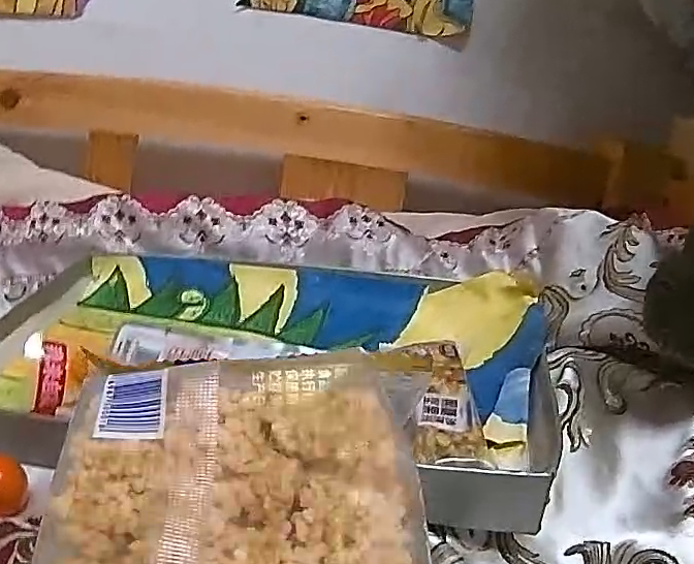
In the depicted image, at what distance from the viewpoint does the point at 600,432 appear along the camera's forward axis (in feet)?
1.431

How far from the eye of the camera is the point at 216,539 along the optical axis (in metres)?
0.126

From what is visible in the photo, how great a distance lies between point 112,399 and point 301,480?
4.6 centimetres

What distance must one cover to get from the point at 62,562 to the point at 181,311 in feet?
1.544

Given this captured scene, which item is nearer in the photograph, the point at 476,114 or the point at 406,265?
the point at 406,265

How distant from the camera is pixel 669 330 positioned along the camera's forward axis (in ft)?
1.338

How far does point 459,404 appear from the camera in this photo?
1.336 feet

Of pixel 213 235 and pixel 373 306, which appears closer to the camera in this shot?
pixel 373 306

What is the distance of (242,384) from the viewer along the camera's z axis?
0.523 feet

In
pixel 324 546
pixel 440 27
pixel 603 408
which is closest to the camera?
pixel 324 546

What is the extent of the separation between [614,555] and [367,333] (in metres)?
0.258

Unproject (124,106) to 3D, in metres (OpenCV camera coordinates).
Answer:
(-0.206, -0.171, 0.704)

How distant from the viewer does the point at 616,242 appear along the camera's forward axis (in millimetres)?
563

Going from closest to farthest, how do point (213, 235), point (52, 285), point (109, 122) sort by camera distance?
point (52, 285) < point (213, 235) < point (109, 122)

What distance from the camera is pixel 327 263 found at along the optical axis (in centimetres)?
63.7

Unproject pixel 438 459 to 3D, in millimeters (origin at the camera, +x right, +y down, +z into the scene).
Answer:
(46, 85, 370)

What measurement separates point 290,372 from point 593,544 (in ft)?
0.914

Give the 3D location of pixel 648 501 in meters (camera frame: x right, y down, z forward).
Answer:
(0.166, 0.111, 0.384)

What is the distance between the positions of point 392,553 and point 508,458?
0.293 meters

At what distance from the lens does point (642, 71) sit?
2.615 ft

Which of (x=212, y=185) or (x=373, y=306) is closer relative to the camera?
(x=373, y=306)

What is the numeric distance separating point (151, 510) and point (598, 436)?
35.8cm

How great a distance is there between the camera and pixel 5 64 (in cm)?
74.1
